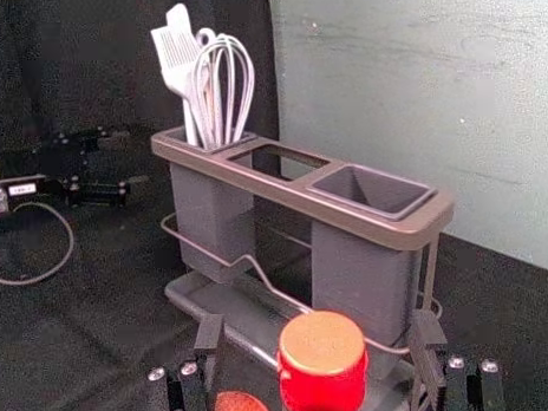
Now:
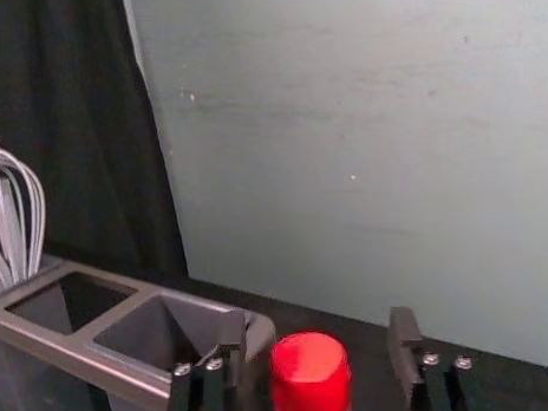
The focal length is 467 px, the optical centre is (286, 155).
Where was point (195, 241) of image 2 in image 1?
[292, 161]
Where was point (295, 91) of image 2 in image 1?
[419, 30]
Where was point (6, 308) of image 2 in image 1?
[227, 160]
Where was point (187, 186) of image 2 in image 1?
[293, 109]
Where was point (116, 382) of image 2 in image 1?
[337, 213]
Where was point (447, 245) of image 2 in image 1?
[544, 196]
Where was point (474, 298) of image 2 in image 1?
out of view
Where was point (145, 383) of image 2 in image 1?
[364, 215]
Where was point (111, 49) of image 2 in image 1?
out of view
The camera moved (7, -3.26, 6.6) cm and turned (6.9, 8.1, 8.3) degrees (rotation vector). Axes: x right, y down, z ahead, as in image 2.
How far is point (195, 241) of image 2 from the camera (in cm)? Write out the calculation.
Match in image 1: (292, 161)
Lens distortion: small
With the camera's turn undone = (292, 161) rotated by (-6.9, -8.1, -8.3) degrees = (231, 222)
Disparity in x = 231 - 195 = 36 px
Pixels from centre = 231 - 286 = -55 px
Depth = (focal length · move right - pixels from centre · move ahead) / disparity = (467 · 7 - (-55) · 6.6) / 36 = (3269 - (-363)) / 36 = 3632 / 36 = 100.9 cm
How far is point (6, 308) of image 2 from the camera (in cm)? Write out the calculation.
Match in image 1: (227, 160)
Lens distortion: small
With the camera's turn undone = (227, 160) rotated by (-6.9, -8.1, -8.3) degrees = (163, 231)
Disparity in x = 163 - 6 = 157 px
Pixels from centre = 163 - 286 = -123 px
Depth = (focal length · move right - pixels from centre · move ahead) / disparity = (467 · 7 - (-123) · 6.6) / 157 = (3269 - (-811.8)) / 157 = 4080.8 / 157 = 26.0 cm
